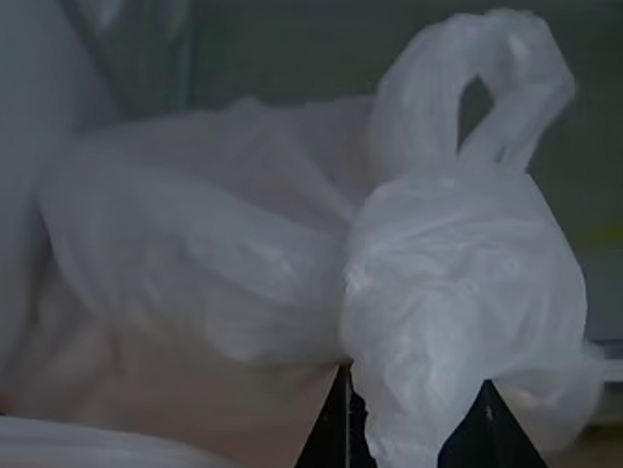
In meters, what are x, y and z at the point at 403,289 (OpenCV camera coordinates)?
(0.011, 0.006, 0.088)

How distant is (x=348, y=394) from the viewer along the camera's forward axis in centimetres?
8.3

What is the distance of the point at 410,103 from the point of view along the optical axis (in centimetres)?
12.5

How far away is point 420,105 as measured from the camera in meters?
0.12

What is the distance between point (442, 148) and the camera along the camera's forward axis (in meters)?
0.12

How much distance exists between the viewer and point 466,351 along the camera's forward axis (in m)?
0.09

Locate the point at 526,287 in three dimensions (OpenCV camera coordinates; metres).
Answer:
(0.028, 0.007, 0.100)

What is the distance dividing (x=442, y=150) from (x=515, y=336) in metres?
0.04

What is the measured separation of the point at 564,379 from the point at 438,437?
3.8 centimetres

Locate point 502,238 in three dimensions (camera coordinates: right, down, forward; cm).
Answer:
(2.6, 0.1, 10.1)

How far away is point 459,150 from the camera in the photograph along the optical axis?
125 millimetres

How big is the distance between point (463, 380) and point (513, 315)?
1.8 cm

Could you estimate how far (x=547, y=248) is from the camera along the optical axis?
10.5 cm

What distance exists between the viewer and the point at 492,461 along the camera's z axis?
0.248ft

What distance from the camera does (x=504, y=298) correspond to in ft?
0.31

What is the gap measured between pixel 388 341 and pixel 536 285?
2.9 cm
